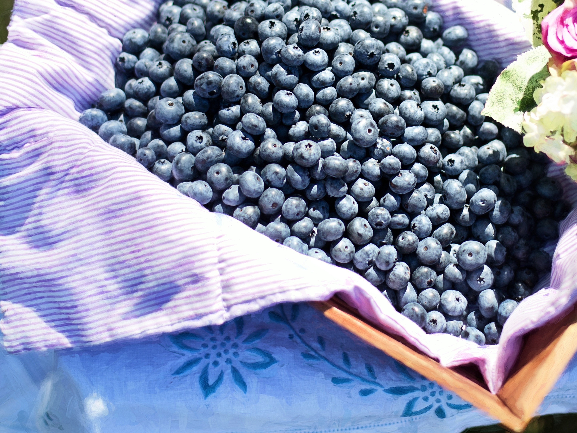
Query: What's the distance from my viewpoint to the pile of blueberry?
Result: 55.2 cm
